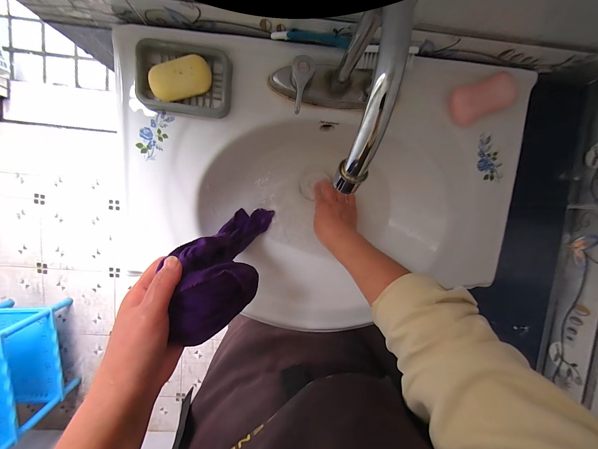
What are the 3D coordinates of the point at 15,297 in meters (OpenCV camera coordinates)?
(-1.204, 0.311, 1.073)

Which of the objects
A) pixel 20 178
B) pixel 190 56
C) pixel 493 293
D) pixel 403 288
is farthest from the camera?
pixel 20 178

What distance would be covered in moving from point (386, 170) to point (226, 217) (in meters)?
0.29

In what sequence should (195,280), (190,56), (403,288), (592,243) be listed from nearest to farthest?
(195,280)
(403,288)
(190,56)
(592,243)

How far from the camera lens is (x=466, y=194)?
39.5cm

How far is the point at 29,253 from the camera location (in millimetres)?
1063

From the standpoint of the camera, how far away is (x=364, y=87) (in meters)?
0.34

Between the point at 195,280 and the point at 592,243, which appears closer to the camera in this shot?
the point at 195,280

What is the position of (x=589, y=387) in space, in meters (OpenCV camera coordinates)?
(0.433, 0.242, 0.374)

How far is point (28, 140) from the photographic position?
39.36 inches

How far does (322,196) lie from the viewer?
0.46 metres

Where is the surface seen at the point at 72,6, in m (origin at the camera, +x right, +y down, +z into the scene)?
(-0.280, -0.269, 0.311)

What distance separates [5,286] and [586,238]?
1840mm

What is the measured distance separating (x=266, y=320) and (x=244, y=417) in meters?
0.12

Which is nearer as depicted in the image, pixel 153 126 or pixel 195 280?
pixel 195 280

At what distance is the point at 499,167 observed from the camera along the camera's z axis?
391 millimetres

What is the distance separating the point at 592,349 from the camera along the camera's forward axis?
0.37 meters

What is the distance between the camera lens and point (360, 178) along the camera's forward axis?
0.19m

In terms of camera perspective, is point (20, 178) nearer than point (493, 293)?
No

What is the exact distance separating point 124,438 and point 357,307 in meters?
0.31

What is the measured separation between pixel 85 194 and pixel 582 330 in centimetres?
155.0

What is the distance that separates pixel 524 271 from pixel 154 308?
2.087ft

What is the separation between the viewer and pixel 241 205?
0.44 metres
